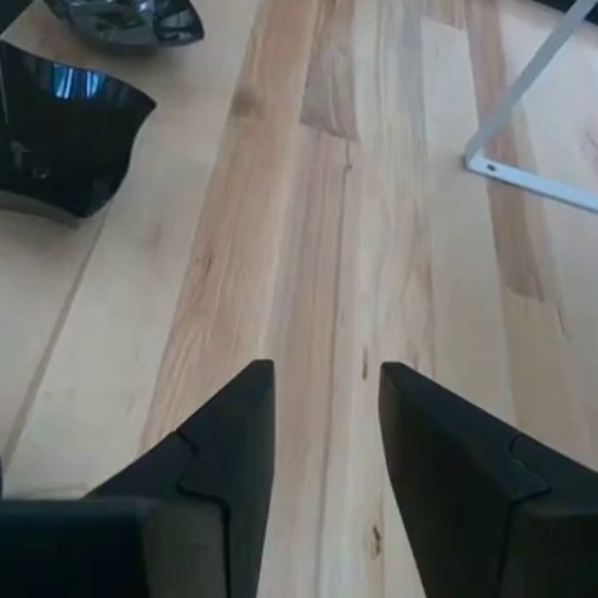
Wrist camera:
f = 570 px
left or right from the gripper to the glossy black leaf-shaped mini plate at (23,133): Left.
the glossy black leaf-shaped mini plate at (23,133) approach-axis distance ahead of gripper: 186 mm.
vertical gripper jog to the glossy black leaf-shaped mini plate at (23,133) in wrist frame: Up by 30 mm.
